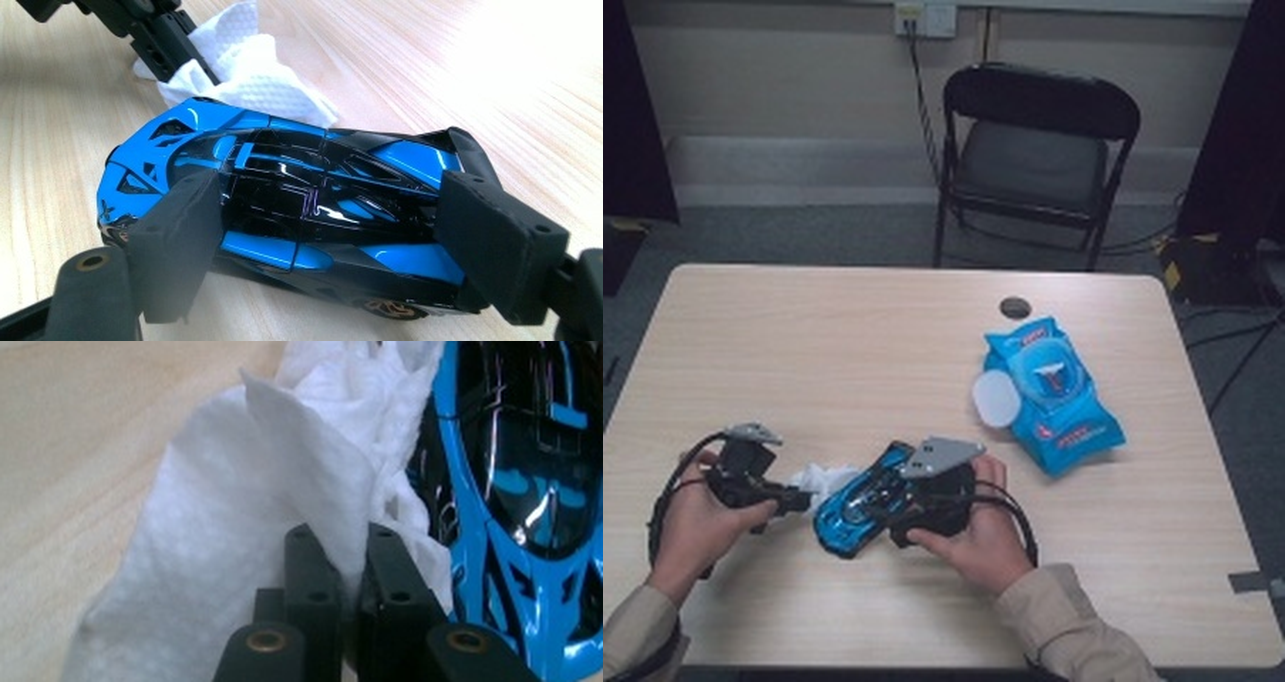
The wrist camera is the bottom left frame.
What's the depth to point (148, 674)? 8.7 cm
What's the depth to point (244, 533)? 9.4 cm
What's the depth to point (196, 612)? 9.1 cm
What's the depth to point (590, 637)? 11.6 cm
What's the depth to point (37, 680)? 9.1 cm
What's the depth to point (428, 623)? 7.0 cm
